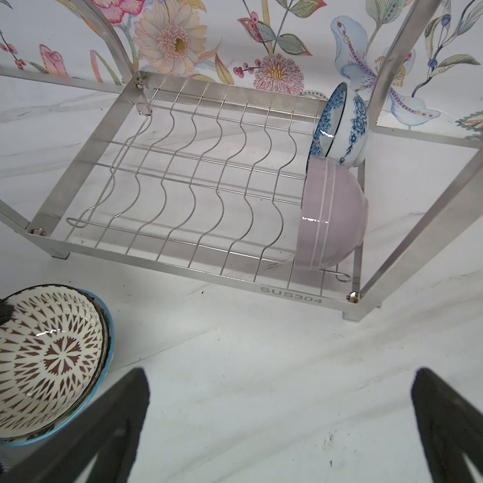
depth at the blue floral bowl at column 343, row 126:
11.6 inches
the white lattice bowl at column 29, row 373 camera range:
10.3 inches
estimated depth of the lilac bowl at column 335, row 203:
9.4 inches
